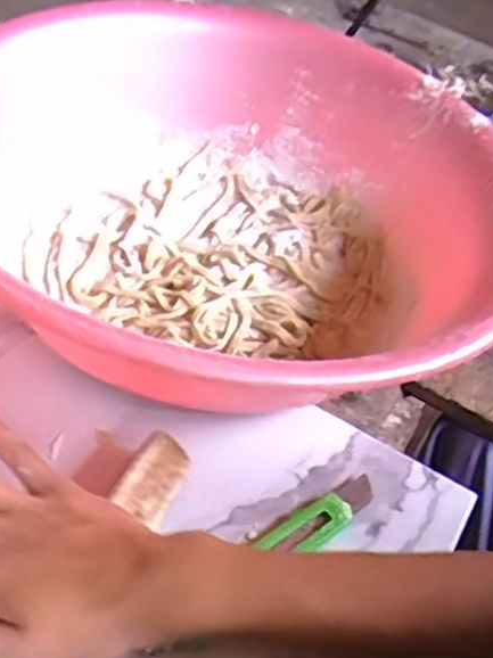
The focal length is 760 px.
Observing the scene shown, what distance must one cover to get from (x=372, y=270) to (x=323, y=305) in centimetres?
6.4

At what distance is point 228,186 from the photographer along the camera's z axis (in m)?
0.68

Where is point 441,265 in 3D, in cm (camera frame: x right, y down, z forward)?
(14.3, -4.6, 57.4)

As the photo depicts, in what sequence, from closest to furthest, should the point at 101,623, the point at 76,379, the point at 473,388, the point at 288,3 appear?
the point at 101,623
the point at 76,379
the point at 473,388
the point at 288,3

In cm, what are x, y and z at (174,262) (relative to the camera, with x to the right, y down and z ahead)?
(-5.3, -4.9, 56.3)

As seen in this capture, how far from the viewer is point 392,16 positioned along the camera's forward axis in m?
0.91

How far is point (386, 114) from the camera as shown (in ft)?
2.11

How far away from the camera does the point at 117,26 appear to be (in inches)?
24.88

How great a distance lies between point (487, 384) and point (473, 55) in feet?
1.56

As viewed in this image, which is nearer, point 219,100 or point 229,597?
point 229,597

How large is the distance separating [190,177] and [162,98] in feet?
0.23

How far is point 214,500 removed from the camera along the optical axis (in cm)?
46.0

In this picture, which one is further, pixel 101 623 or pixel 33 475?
pixel 33 475

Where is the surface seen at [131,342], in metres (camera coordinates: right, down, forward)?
(-0.056, 0.006, 0.366)

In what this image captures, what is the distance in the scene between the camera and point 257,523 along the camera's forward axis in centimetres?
45.3

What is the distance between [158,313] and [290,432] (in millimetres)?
123

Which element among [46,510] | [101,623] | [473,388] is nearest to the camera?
[101,623]

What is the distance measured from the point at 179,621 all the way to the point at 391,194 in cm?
41.1

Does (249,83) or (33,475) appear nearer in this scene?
(33,475)

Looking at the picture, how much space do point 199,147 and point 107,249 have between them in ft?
0.54

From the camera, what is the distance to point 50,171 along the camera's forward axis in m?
0.59

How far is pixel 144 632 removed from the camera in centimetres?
34.0

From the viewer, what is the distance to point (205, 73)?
26.69 inches
